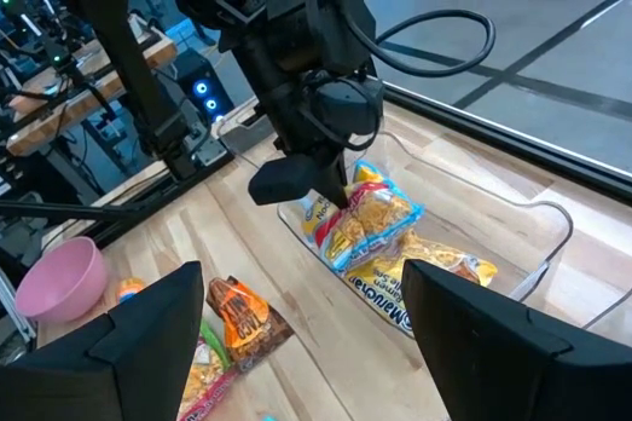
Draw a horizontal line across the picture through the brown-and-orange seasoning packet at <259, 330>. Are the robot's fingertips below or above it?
above
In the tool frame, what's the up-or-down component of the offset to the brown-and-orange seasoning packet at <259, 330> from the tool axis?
down 24.2cm
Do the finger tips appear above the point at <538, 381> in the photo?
yes
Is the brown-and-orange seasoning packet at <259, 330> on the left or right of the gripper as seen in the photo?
left
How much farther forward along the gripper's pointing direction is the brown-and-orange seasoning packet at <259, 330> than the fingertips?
approx. 30.2cm
